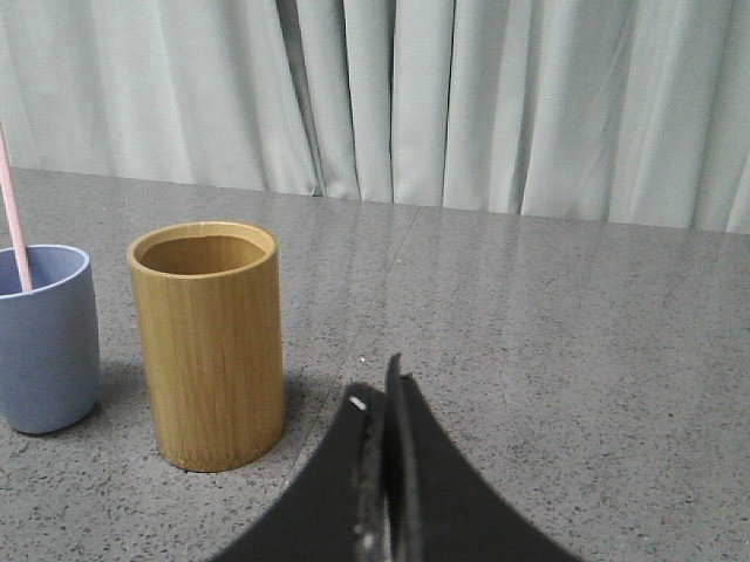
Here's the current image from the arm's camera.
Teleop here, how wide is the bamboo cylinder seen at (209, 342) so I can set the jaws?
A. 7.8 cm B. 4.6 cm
A
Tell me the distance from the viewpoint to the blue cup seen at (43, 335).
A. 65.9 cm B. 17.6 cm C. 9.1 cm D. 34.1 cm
D
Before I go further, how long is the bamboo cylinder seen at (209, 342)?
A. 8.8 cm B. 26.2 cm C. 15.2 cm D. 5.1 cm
C
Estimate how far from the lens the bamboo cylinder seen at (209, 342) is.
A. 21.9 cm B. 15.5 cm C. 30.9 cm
C
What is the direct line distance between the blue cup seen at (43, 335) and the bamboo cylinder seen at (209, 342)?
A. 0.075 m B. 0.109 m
B
